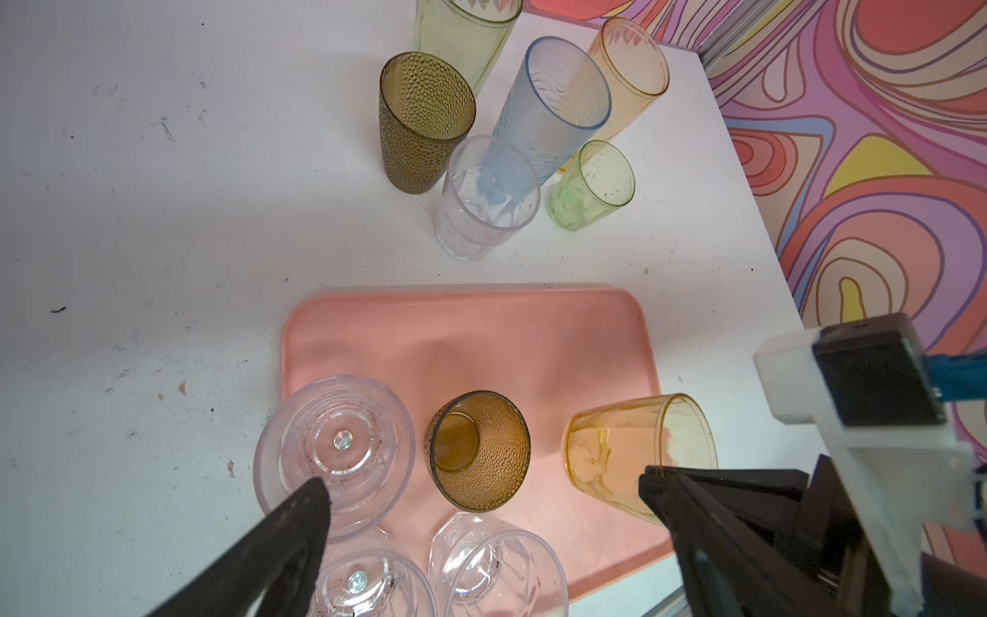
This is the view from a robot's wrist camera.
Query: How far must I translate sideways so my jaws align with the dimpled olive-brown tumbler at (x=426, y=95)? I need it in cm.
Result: 5.9 to the left
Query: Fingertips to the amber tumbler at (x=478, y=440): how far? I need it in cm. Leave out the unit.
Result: 22.8
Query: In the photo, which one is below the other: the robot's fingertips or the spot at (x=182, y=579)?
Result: The spot at (x=182, y=579).
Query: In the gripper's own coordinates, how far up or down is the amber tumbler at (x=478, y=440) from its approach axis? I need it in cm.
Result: 15.6 down
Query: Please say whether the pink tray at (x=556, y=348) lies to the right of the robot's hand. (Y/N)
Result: Y.
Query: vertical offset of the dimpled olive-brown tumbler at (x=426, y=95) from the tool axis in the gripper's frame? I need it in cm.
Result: 10.5 up
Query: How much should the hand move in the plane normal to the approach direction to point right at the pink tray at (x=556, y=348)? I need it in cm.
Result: 6.9 to the right and 12.1 down
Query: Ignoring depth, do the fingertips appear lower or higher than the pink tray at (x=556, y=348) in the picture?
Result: Lower.
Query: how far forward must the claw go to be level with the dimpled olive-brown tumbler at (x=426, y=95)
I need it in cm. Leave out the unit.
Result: 29.8
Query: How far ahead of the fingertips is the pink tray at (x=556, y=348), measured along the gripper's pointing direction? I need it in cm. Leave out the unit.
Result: 25.2
